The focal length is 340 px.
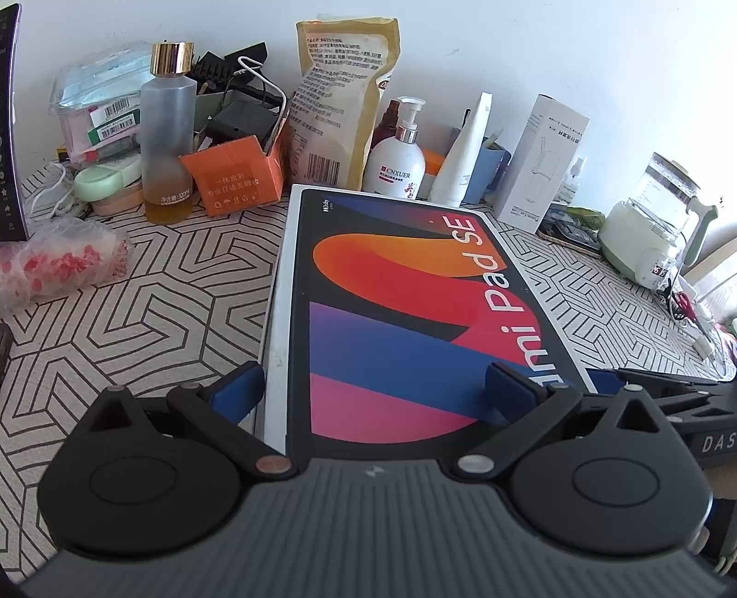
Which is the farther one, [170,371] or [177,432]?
[170,371]

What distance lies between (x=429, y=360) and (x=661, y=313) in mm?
585

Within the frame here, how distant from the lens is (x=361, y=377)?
135mm

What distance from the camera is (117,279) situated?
0.763ft

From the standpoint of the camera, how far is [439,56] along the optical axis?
43.0cm

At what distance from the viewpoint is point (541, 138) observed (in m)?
0.420

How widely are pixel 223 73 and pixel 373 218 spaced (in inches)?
12.83

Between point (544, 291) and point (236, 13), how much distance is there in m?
0.571

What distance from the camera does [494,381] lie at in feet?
0.432

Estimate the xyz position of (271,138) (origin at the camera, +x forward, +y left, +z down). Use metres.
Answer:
(0.301, 0.098, -0.142)

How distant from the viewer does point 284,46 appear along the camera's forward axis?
0.394 m

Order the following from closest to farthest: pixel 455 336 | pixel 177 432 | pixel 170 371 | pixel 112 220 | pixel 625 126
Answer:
1. pixel 177 432
2. pixel 455 336
3. pixel 170 371
4. pixel 112 220
5. pixel 625 126

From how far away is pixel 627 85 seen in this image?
0.452m

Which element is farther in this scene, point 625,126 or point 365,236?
point 625,126

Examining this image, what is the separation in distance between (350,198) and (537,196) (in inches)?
14.17

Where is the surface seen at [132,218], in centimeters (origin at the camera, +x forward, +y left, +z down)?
(29.6, 25.6, -7.1)

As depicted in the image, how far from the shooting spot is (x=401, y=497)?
0.050m
